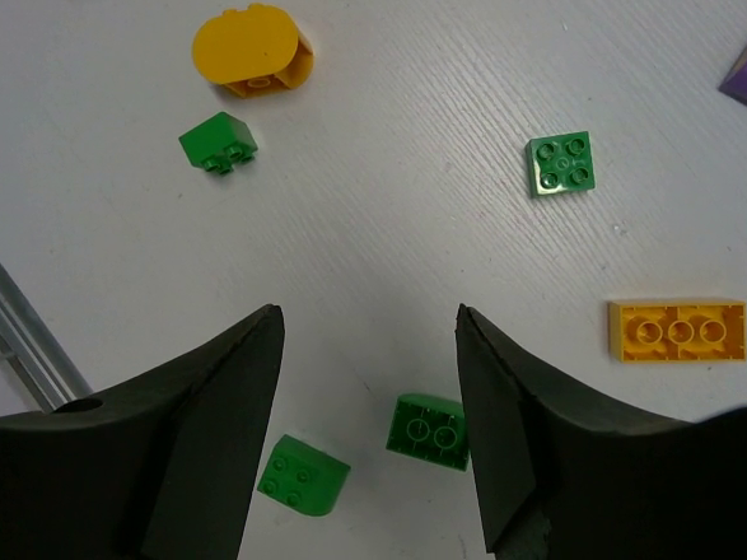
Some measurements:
1. Panning which way, left or right, would be a mistake if you want the green square lego at (x=560, y=164) centred in the shot?
left
2. A person stands in front of the camera, facing it. Which of their hands, left or right, is farther from the green square lego at (x=560, y=164)?
right
3. Rejecting the object shown lower in the frame, which of the orange-yellow lego at (x=677, y=330) or the green square lego at (x=560, y=164) would be chosen?
the green square lego
4. Suppose two grippers wait at opposite side edges of the image. Which one, right or left, has the shorter reach to the orange-yellow lego at (x=677, y=330)?
right
5. Viewing the camera frame through a mirror by mistake, on which side of the gripper would the orange-yellow lego at (x=677, y=330) seem to be, right or left?
left
